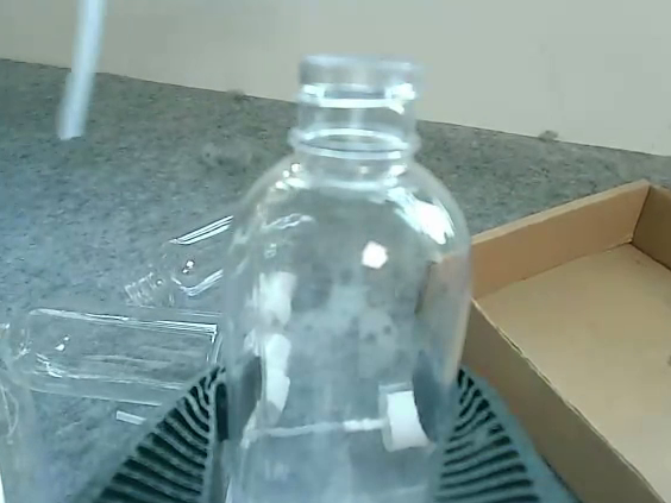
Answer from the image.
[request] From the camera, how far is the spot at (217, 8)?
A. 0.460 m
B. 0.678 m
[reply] A.
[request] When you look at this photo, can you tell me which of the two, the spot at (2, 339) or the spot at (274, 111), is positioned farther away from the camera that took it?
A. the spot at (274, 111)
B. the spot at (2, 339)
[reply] A.
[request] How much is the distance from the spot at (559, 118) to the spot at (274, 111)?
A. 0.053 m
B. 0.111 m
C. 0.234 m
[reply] C.
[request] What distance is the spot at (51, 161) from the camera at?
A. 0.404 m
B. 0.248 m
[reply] A.
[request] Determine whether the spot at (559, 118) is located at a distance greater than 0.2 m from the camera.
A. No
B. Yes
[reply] B.
